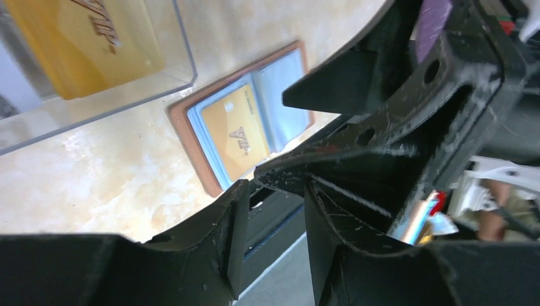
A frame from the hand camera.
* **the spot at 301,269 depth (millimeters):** 469
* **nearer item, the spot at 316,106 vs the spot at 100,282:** spot at 100,282
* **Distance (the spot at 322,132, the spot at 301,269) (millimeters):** 245
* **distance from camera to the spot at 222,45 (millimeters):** 234
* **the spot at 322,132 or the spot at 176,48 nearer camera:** spot at 176,48
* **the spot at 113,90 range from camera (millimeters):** 190
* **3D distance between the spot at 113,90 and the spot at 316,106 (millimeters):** 145
